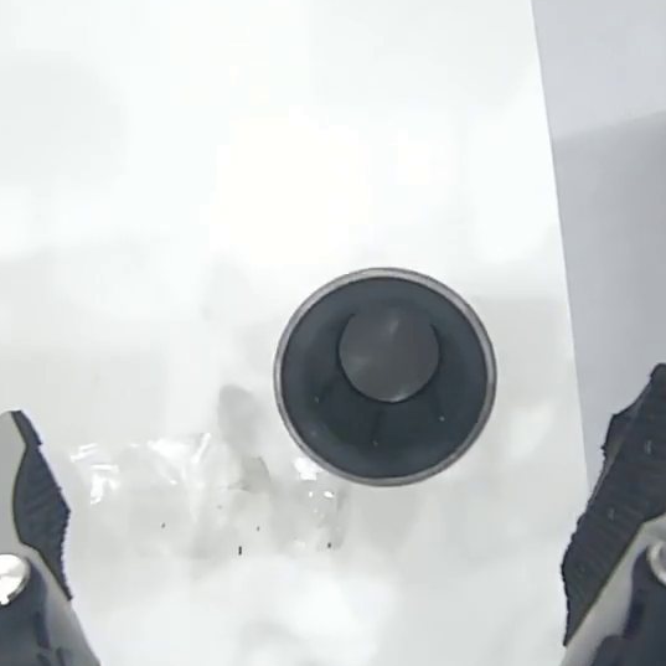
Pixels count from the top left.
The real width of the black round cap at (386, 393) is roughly 4.9 centimetres.
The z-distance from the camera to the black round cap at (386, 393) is 15.0 centimetres.
